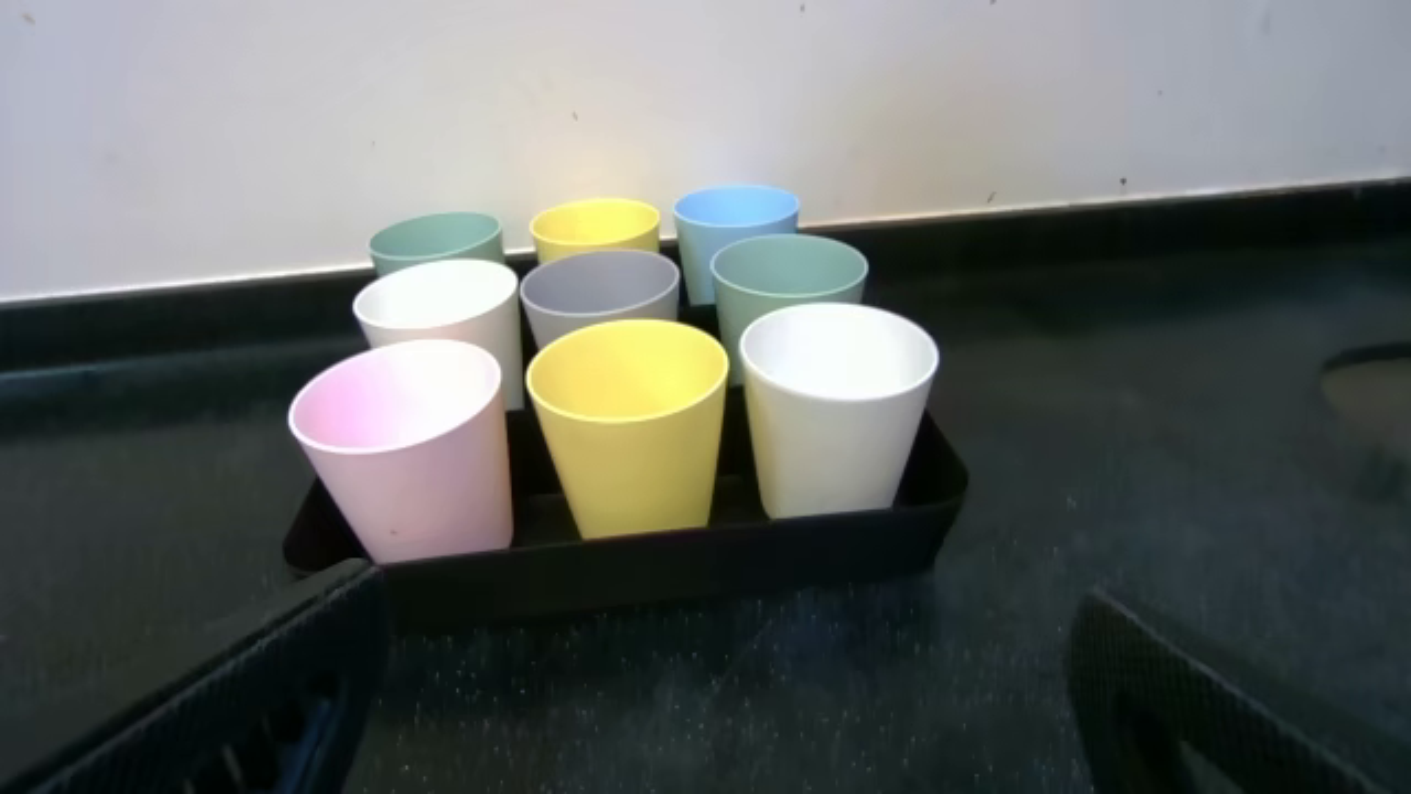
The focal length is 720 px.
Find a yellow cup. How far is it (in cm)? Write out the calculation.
Location: (625, 378)
Edge pixels: (621, 320), (645, 530)
Size in pixels = √((645 − 621)² + (530 − 320)²) = 211 px
True size ≈ 8.6 cm
Depth = focal length × true size ÷ size in pixels = 720 × 8.6 ÷ 211 = 29.3 cm
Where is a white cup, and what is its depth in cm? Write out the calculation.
Location: (841, 360)
Edge pixels: (835, 304), (854, 510)
Size in pixels = √((854 − 835)² + (510 − 304)²) = 207 px
True size ≈ 8.4 cm
Depth = focal length × true size ÷ size in pixels = 720 × 8.4 ÷ 207 = 29.2 cm
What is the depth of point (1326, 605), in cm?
26.9
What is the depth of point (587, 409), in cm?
29.7
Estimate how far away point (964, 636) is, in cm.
26.4
